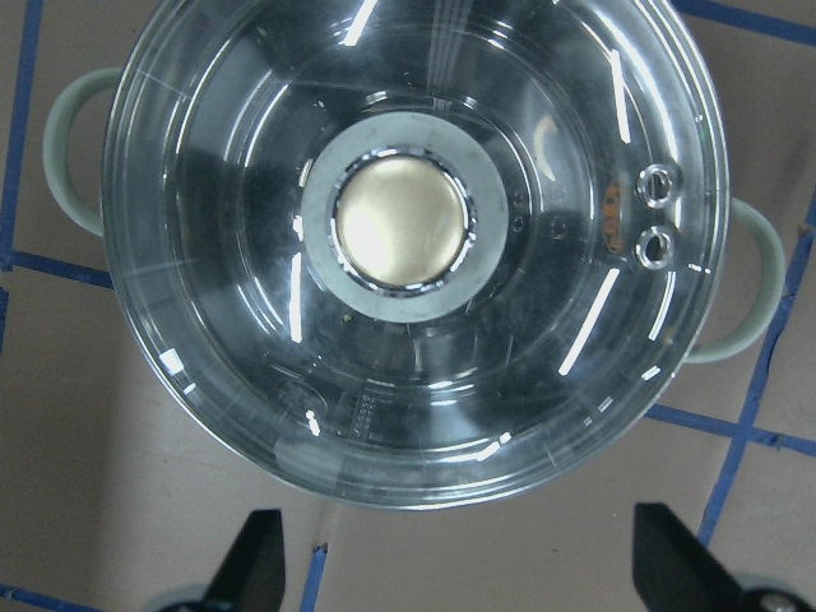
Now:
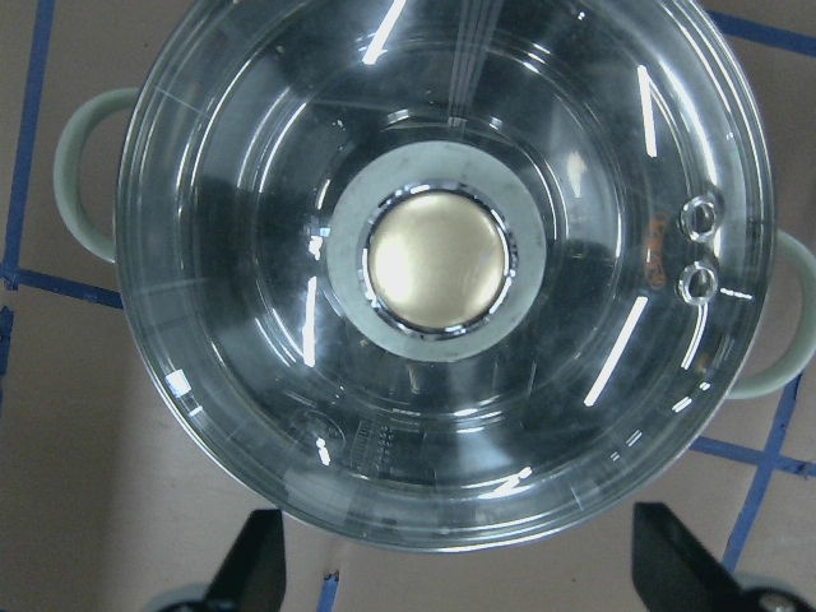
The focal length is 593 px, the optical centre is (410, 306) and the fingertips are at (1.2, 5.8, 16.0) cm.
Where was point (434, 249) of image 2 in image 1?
[397, 210]
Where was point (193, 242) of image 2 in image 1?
[178, 212]
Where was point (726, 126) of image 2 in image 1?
[683, 100]
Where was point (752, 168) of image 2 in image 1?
[708, 139]
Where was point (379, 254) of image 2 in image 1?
[346, 216]
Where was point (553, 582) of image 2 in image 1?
[536, 552]
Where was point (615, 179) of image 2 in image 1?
[585, 151]
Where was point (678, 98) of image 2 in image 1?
[639, 73]
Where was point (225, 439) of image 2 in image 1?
[218, 413]
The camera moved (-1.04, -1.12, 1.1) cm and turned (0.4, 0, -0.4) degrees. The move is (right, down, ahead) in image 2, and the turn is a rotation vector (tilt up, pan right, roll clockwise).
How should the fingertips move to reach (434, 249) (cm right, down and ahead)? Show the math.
In image 1: (397, 210)
Lens distortion: small
Corrected for the turn = (397, 210) rotated by (-0.4, 0, 0.4) degrees = (398, 214)
Shift in x = 398 − 434 = -36 px
Pixels from centre = 398 − 410 = -12 px
Depth = (focal length × move right − pixels from centre × move ahead) / shift = (593 × (-1.04) − (-12) × 1.1) / (-36) = (-616.72 − (-13.2)) / (-36) = -603.52 / (-36) = 16.8 cm
Right of the camera = (x − centre x) × depth / focal length = (434 − 410) × 16.8 / 593 = 0.7 cm
Down from the camera = (y − centre y) × depth / focal length = (249 − 306) × 16.8 / 593 = -1.6 cm
Offset = (right, down, depth) − fingertips = (0.7, -1.6, 16.8) − (1.2, 5.8, 16.0) = (-0.5, -7.4, 0.8) cm
Is that point where the fingertips would close? no
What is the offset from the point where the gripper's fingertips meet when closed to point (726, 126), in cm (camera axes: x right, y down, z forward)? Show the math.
In image 1: (683, 100)
Lens distortion: small
Corrected for the turn = (683, 100) rotated by (-0.4, 0, 0.4) degrees = (684, 107)
Shift in x = 684 − 726 = -42 px
Pixels from centre = 684 − 410 = 274 px
Depth = (focal length × move right − pixels from centre × move ahead) / shift = (593 × (-1.04) − 274 × 1.1) / (-42) = (-616.72 − 301.4) / (-42) = -918.12 / (-42) = 21.9 cm
Right of the camera = (x − centre x) × depth / focal length = (726 − 410) × 21.9 / 593 = 11.7 cm
Down from the camera = (y − centre y) × depth / focal length = (126 − 306) × 21.9 / 593 = -6.6 cm
Offset = (right, down, depth) − fingertips = (11.7, -6.6, 21.9) − (1.2, 5.8, 16.0) = (10.5, -12.4, 5.9) cm
Is that point where the fingertips would close? no
